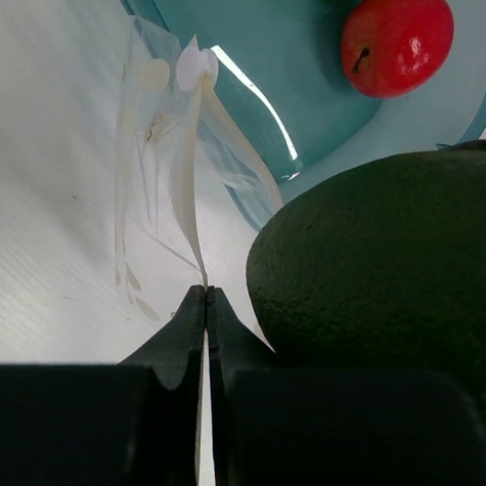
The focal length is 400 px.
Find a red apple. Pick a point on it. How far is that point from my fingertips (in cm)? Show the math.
Where the fingertips would meet: at (209, 296), depth ≈ 14.9 cm
Red apple: at (398, 36), depth ≈ 28.2 cm
Forward = object depth − fingertip depth = 28.2 − 14.9 = 13.3 cm
Right of the fingertips ≈ 13.4 cm
Down from the fingertips ≈ -16.8 cm
Total distance = √(forward² + right² + down²) = √(13.3² + 13.4² + (-16.8)²) = 25.3 cm
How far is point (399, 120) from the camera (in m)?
0.355
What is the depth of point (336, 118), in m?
0.354
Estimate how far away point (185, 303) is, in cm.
12.3
